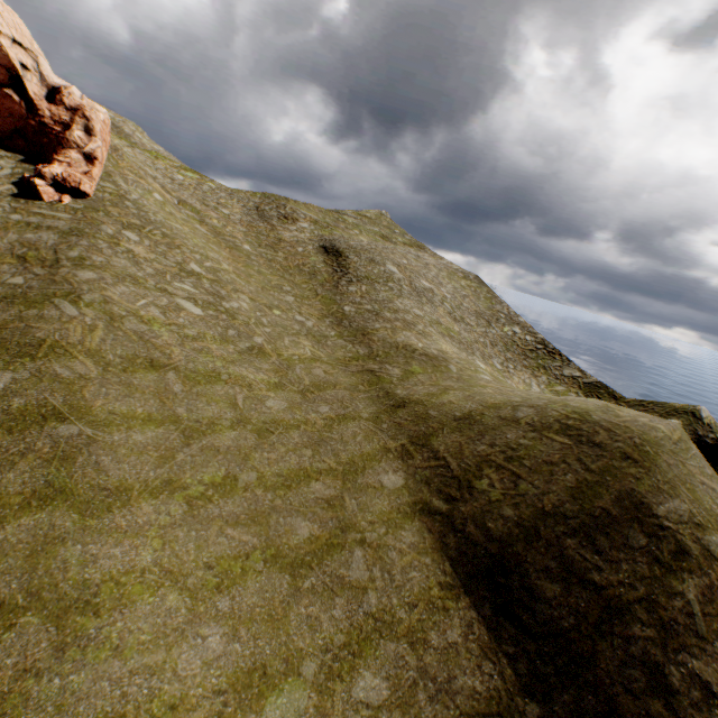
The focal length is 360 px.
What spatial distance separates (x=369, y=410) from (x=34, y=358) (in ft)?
48.8

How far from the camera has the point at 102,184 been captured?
2505cm

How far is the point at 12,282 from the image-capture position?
16203 mm

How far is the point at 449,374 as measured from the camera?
24281 millimetres

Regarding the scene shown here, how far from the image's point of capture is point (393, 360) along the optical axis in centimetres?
2508

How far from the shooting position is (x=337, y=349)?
25.9 metres

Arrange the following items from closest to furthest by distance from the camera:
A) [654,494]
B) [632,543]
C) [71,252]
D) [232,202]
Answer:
[632,543] < [654,494] < [71,252] < [232,202]

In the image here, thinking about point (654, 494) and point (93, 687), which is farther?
point (654, 494)

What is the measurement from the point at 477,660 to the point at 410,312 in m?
26.2

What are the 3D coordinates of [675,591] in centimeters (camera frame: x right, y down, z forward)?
(1009, 741, 1143)

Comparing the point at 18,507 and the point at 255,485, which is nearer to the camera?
the point at 18,507

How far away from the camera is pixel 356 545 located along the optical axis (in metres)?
13.3

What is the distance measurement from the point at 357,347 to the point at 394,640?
706 inches

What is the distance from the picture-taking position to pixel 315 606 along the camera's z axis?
37.7 ft

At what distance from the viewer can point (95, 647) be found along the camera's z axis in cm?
880

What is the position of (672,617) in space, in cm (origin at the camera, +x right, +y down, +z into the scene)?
(958, 790, 1097)

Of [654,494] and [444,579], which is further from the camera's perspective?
[654,494]

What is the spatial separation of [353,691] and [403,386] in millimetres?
14894

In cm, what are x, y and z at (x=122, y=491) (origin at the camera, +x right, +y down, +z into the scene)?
(-787, 443, 1196)

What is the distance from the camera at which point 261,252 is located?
115ft

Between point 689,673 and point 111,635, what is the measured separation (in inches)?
621

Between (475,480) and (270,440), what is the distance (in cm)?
910

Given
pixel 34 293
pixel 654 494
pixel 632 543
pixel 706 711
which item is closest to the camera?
pixel 706 711
